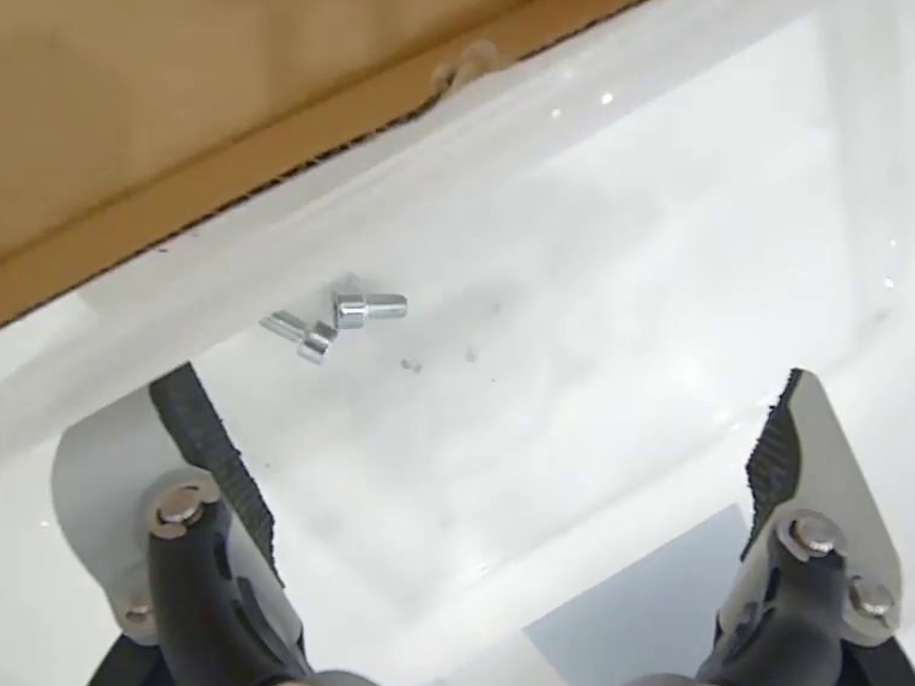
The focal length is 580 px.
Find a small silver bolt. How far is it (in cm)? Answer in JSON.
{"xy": [352, 310], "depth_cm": 18.1}
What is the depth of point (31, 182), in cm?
13.5
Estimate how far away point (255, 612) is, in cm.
7.7
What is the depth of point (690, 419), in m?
0.243
